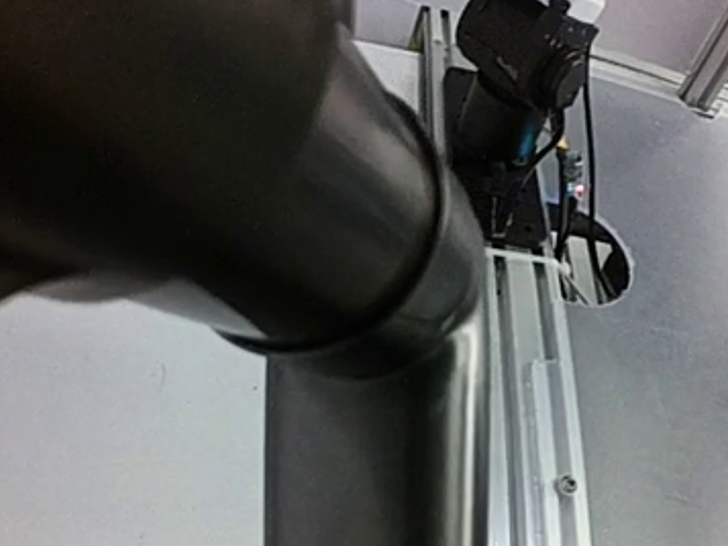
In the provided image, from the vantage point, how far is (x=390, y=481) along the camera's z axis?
71 mm

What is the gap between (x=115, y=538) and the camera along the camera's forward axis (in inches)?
12.50

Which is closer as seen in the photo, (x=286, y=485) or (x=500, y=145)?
(x=286, y=485)

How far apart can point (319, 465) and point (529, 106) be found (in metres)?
0.444

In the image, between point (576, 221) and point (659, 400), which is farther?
point (576, 221)

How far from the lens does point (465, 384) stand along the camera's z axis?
0.074 metres

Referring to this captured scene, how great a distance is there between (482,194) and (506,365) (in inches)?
5.43

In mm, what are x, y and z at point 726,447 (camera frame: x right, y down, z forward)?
(243, 115, 412)

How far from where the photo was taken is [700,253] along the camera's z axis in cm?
52.7

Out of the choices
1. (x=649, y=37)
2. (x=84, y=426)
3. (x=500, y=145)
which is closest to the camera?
(x=84, y=426)

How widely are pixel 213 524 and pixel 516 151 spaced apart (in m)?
0.338

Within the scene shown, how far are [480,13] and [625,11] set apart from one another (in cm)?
28.1

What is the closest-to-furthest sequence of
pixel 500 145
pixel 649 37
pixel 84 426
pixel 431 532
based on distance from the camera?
pixel 431 532 < pixel 84 426 < pixel 500 145 < pixel 649 37

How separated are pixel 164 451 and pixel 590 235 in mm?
344

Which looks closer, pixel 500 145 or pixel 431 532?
pixel 431 532

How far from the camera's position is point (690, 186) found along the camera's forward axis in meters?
0.583

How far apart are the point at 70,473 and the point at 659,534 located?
33.4 cm

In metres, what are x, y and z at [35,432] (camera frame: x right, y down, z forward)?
(-0.179, 0.086, 0.343)

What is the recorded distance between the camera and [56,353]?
37.6 centimetres

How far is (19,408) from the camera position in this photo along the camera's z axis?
13.76 inches

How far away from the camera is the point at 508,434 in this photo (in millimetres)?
389

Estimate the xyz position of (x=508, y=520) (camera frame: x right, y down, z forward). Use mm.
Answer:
(79, 134, 355)

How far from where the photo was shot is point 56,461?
1.100 feet
